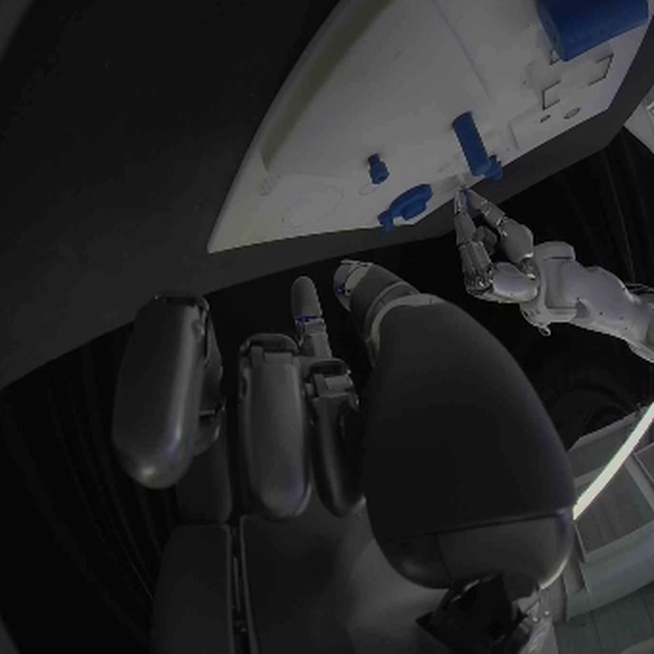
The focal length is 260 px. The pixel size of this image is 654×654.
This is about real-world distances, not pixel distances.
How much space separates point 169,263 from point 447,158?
11.14 inches

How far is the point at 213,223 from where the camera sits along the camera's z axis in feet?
0.620

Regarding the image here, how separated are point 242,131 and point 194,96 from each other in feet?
0.115

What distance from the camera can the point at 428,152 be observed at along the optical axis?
0.193m

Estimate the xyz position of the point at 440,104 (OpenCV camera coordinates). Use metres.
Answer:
(0.066, -0.113, 0.128)

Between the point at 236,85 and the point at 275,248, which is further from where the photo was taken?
the point at 275,248

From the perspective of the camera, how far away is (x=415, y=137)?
15.6cm

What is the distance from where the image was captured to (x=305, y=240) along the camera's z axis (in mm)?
317

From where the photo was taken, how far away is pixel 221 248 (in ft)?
0.725

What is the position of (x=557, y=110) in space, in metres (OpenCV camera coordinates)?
(0.232, -0.190, 0.163)

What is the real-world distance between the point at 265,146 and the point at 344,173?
2.49 inches

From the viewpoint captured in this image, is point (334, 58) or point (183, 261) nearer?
point (334, 58)

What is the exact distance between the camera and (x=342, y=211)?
27.6cm

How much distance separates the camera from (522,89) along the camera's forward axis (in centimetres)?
13.9

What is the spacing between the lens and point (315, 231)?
29.1cm

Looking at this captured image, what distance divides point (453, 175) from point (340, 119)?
0.251 m

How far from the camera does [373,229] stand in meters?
0.397

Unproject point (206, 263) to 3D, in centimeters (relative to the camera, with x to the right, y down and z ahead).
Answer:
(-12.0, -4.9, 24.1)

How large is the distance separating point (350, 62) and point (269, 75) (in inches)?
1.55

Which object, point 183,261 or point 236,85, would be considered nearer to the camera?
point 236,85

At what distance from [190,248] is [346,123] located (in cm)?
15.2

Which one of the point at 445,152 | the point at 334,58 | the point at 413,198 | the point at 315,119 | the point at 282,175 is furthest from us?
the point at 413,198

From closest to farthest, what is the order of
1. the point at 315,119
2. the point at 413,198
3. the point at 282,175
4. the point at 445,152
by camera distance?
the point at 315,119 < the point at 282,175 < the point at 445,152 < the point at 413,198
